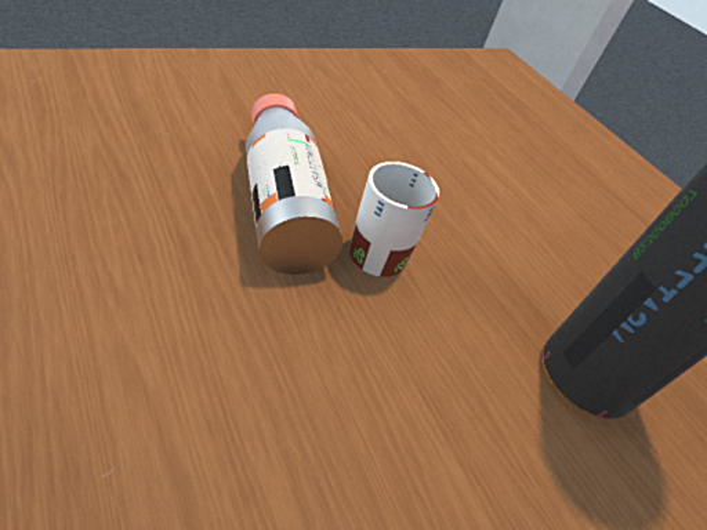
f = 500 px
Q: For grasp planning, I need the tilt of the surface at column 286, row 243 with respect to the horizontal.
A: 90°
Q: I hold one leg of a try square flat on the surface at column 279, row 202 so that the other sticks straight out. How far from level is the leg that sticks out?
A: 57°
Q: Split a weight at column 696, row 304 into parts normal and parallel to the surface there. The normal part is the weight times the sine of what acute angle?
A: 0°
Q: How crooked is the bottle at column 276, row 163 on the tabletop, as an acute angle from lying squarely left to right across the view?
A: 77°
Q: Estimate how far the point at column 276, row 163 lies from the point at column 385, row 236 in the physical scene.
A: 7 cm
